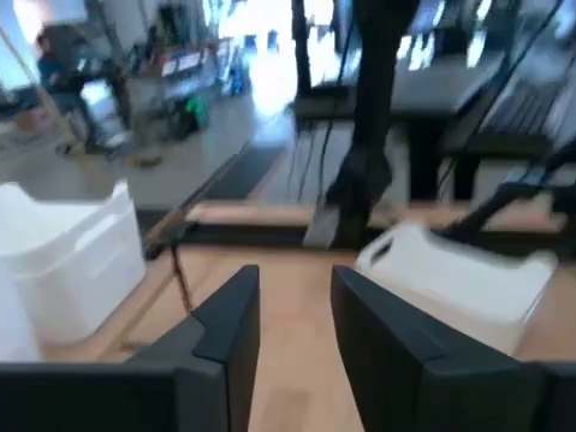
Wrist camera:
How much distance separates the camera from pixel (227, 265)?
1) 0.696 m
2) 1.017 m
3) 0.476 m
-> 1
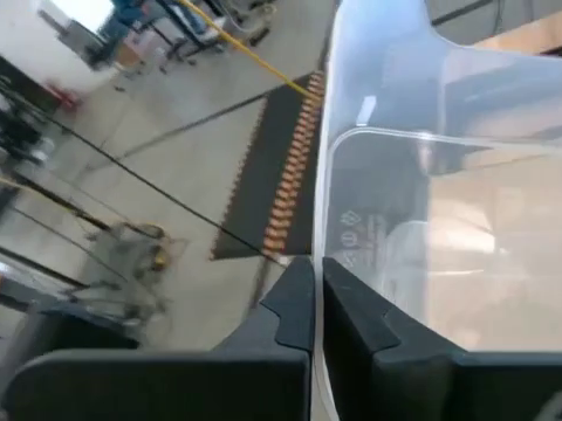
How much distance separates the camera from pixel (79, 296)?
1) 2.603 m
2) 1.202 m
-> 1
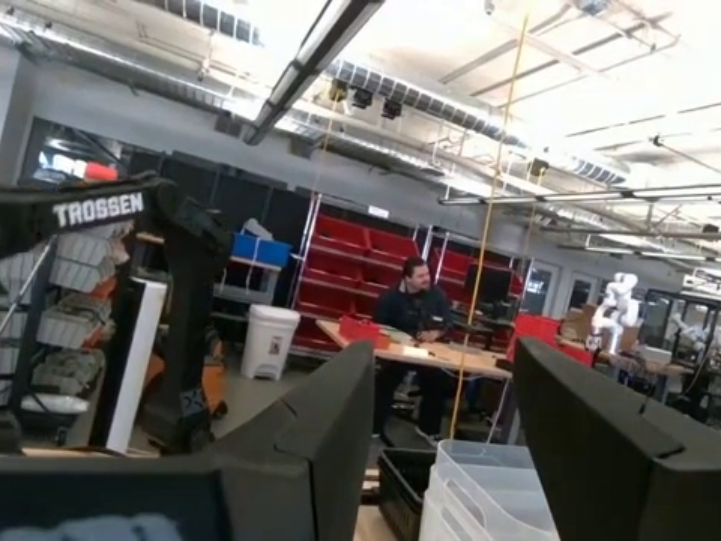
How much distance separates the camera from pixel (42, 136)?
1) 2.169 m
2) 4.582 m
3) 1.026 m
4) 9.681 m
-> 2
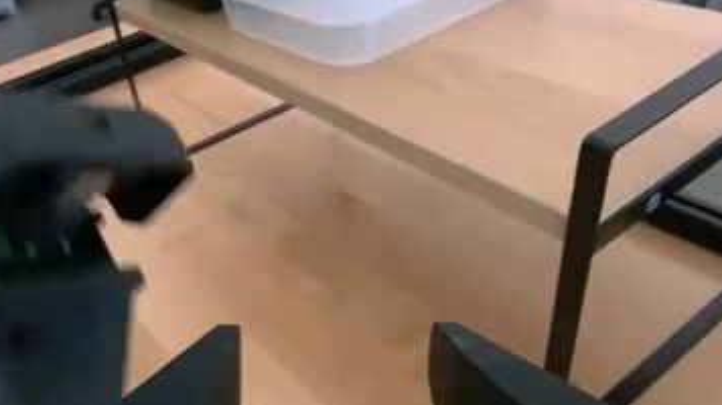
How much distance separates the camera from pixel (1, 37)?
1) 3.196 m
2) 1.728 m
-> 1
